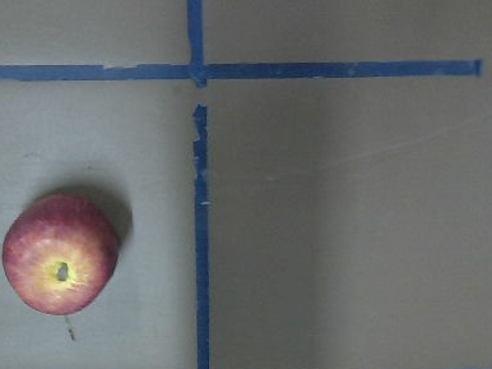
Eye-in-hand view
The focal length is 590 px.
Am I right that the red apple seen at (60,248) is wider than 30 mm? yes
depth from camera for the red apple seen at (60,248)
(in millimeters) roughly 368 mm
